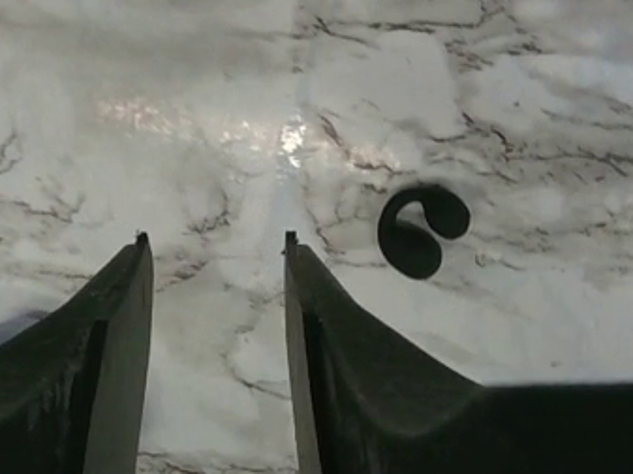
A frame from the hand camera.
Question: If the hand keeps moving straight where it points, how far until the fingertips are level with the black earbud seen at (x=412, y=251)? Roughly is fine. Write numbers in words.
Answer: four centimetres

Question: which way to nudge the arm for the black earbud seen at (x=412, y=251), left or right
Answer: right

